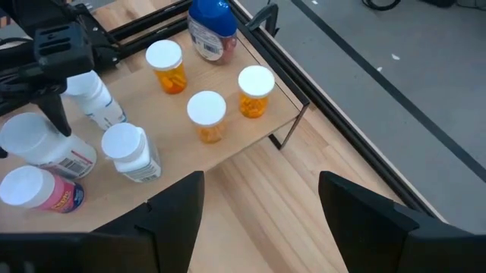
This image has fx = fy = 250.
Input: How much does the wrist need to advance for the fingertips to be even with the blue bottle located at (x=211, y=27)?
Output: 0.257 m
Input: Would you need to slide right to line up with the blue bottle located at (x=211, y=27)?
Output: nope
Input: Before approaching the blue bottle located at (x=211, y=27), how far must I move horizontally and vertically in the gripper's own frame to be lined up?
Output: 0.050 m to the left / 0.079 m up
